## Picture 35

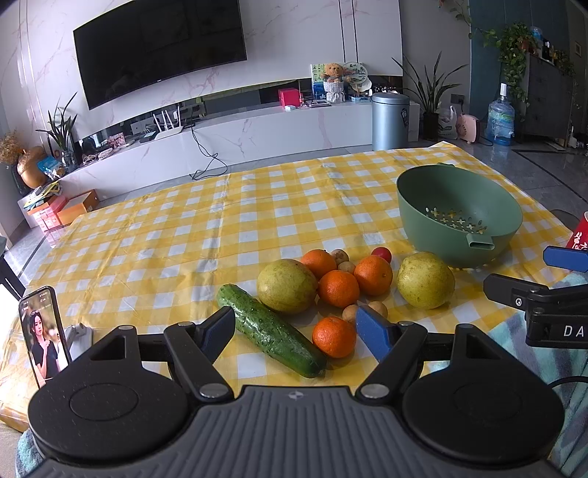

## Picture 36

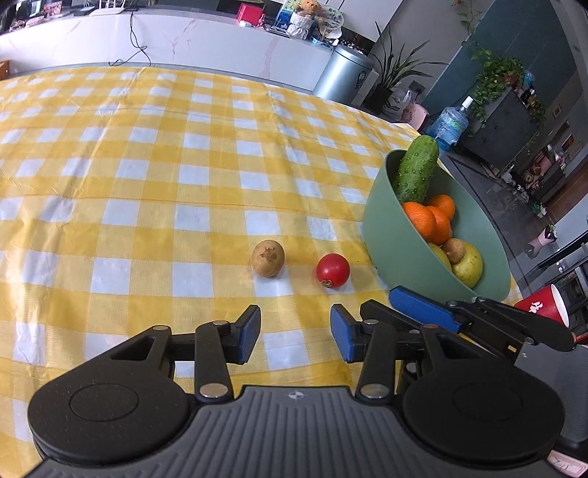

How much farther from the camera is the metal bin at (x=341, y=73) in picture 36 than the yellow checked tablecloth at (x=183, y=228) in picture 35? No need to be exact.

84cm

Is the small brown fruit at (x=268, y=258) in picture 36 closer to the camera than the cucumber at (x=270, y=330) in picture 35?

yes

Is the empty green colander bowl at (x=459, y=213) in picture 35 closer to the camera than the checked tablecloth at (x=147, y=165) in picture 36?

no

